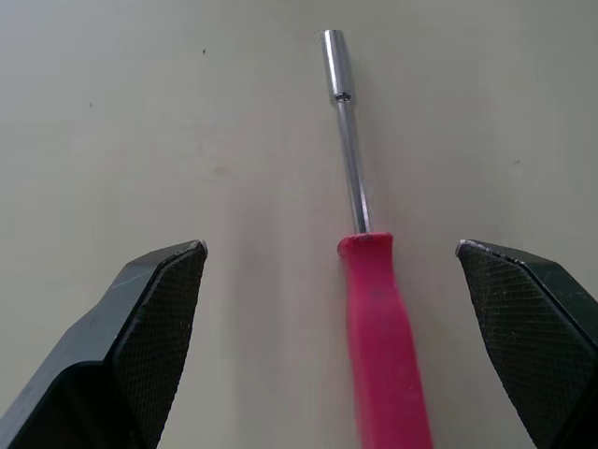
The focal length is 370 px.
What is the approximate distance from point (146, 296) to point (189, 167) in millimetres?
80

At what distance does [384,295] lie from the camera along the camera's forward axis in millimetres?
118

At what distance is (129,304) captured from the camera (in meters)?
0.064

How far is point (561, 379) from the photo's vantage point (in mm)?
63

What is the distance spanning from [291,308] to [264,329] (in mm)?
11

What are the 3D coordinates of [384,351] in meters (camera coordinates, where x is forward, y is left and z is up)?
(0.112, -0.026, -0.040)

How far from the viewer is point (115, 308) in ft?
0.209

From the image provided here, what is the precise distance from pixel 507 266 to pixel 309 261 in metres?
0.066

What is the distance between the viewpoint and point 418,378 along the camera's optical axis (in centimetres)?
10.8

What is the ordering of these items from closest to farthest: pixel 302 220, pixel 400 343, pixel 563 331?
pixel 563 331 < pixel 400 343 < pixel 302 220

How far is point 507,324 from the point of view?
0.079m

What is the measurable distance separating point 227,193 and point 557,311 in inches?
4.14

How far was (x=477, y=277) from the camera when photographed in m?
0.094

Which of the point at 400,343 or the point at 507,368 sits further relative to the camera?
the point at 400,343

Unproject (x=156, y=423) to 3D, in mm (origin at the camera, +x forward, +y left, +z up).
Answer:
(68, 26, -38)

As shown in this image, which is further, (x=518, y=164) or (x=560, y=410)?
(x=518, y=164)

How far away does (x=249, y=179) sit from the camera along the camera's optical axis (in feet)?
0.454

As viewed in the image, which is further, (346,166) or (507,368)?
(346,166)

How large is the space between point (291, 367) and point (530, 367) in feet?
0.237

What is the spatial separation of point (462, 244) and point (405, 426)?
0.054 metres

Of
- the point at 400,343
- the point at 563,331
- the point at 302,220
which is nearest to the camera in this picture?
the point at 563,331

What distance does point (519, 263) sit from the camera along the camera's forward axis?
0.077m

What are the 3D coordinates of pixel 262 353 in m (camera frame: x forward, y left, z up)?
(0.122, 0.012, -0.044)
